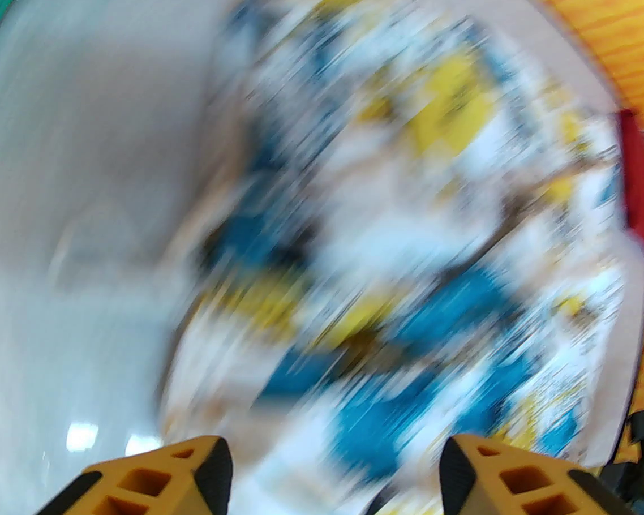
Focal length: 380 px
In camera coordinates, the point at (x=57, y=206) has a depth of 0.146 meters.
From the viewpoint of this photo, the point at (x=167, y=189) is 0.173 meters away.
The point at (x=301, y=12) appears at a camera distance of 0.202 meters.
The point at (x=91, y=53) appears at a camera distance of 0.148 meters.
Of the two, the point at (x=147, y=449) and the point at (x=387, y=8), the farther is the point at (x=387, y=8).
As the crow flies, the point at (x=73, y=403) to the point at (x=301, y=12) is 0.261 meters.
